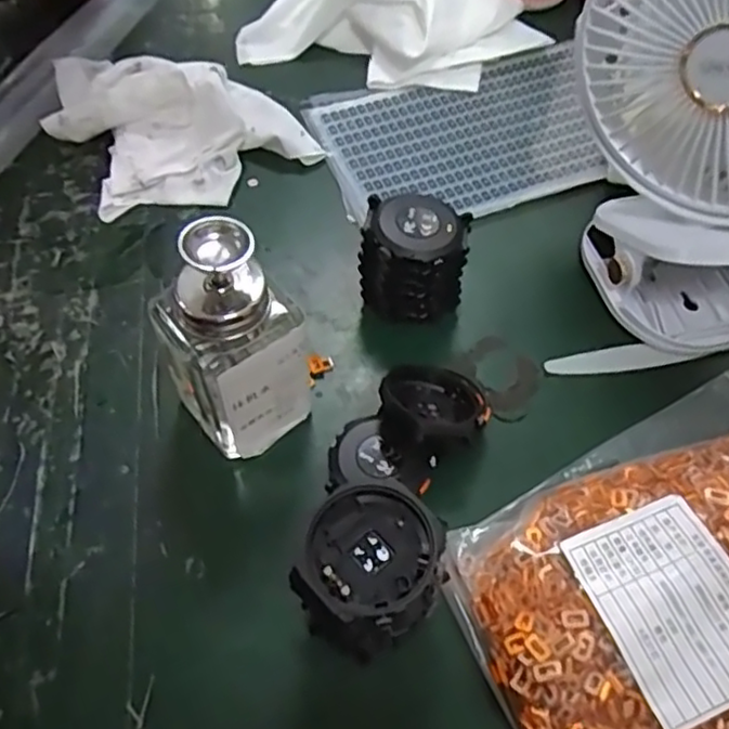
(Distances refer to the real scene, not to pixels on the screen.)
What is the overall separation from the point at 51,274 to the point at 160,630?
0.701 ft

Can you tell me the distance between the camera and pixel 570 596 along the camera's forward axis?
0.943 ft

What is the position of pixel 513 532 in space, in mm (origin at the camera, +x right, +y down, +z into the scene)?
(66, 75, 310)

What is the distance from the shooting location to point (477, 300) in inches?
15.46

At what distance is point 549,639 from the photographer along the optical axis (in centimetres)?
27.8

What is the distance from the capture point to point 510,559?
0.996ft

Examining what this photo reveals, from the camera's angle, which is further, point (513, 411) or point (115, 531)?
point (513, 411)

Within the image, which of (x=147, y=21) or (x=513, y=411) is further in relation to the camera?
(x=147, y=21)

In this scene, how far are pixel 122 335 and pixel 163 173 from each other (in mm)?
117

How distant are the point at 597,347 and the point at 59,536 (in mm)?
287

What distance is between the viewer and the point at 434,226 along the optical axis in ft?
1.158

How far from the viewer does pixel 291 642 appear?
0.295 m

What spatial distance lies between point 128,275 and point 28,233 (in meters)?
0.071

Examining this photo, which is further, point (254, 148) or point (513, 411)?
point (254, 148)

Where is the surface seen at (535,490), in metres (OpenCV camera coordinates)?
(0.081, 0.059, 0.330)

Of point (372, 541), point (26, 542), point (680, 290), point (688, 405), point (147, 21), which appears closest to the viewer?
point (372, 541)

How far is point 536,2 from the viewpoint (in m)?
0.544

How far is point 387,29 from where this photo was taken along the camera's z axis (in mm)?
483

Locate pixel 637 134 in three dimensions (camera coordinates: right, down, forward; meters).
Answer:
(0.141, -0.119, 0.363)

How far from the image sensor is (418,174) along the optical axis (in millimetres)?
444

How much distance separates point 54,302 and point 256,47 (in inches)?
10.19

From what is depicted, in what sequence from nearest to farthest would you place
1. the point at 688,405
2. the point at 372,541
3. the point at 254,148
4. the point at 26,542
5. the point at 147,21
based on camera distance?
the point at 372,541
the point at 26,542
the point at 688,405
the point at 254,148
the point at 147,21
